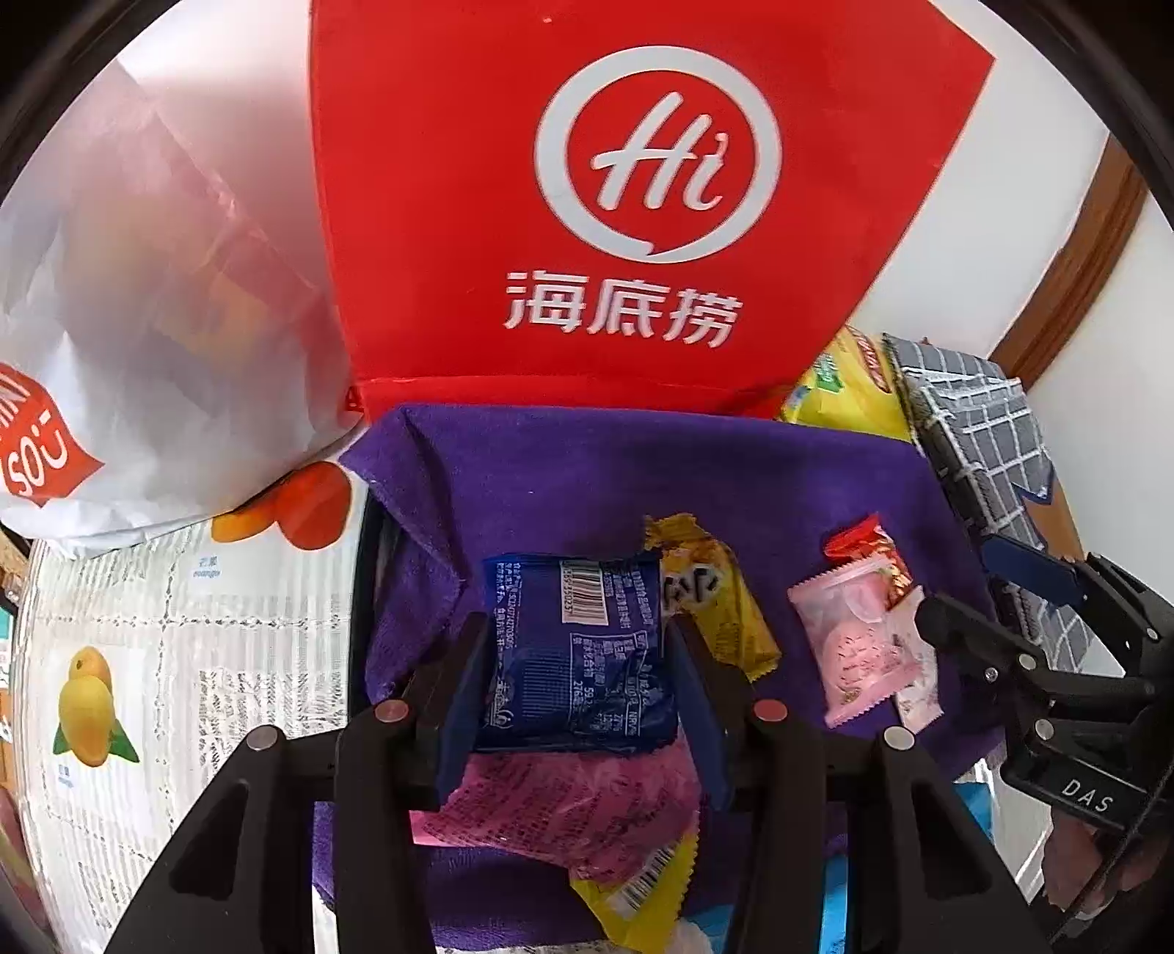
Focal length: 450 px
the blue packet at (580,680) span across (centimeters)	4.0
estimated depth of the blue packet at (580,680) (centimeters)	10.1
